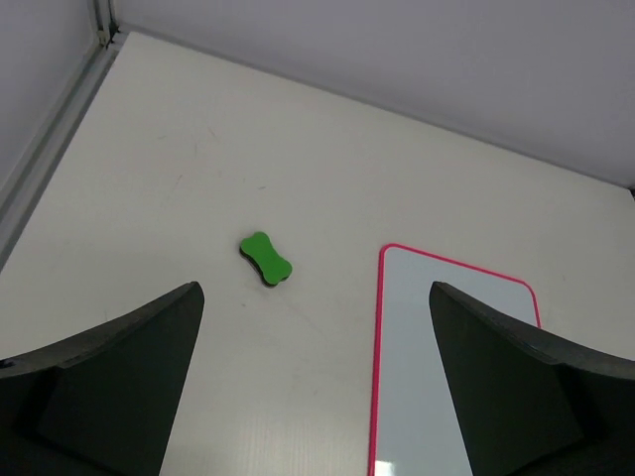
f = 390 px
Would you say the point near x=266, y=259 is left or right of the gripper?
left
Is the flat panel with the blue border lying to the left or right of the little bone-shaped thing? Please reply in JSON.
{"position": "right", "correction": "the panel's border is red or pinkish-red, not blue"}
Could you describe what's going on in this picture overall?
A camera looks down past two dark gripper fingers at a mostly bare, pale surface. A small green piece, narrower in the middle, sits near the center, and a light panel edged in red lies to its right. Plain grey walls rise behind and to the left.
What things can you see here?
I can see a small green bone-shaped object, a pale panel with a red edge, two black gripper fingers, a whitish surface and grey walls.
